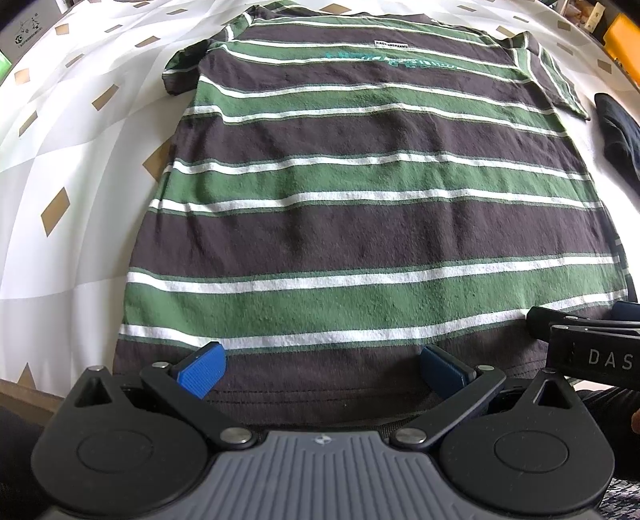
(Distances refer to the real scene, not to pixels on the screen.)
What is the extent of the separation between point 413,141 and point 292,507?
220 millimetres

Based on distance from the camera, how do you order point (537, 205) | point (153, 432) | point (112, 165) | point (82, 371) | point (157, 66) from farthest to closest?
1. point (157, 66)
2. point (112, 165)
3. point (537, 205)
4. point (82, 371)
5. point (153, 432)

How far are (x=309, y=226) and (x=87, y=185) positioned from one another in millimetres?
227

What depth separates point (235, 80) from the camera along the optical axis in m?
0.212

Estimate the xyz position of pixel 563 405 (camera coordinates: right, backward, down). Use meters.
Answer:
(0.075, -0.064, 0.040)

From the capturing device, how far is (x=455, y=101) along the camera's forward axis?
0.702 ft

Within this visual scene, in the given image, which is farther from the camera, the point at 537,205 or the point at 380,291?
the point at 537,205

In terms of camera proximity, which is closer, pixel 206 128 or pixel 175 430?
pixel 175 430

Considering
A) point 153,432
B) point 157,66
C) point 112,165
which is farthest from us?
point 157,66

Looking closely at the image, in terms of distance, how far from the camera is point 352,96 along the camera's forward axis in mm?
211

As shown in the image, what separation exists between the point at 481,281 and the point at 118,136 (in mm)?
338

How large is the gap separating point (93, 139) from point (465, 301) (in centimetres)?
39.4

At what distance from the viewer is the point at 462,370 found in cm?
9.8

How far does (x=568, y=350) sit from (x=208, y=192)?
0.720 feet

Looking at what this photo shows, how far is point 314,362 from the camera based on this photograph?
15.0 centimetres

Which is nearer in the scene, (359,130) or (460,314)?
(460,314)

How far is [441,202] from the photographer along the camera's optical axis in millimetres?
178

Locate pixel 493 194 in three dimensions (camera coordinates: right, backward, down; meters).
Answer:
(0.122, -0.182, -0.060)

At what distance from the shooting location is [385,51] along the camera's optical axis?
239 millimetres

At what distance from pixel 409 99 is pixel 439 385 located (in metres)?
0.217

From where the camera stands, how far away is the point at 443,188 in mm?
182

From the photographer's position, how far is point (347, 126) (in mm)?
200

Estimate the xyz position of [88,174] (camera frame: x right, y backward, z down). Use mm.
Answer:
(-233, -216, -103)
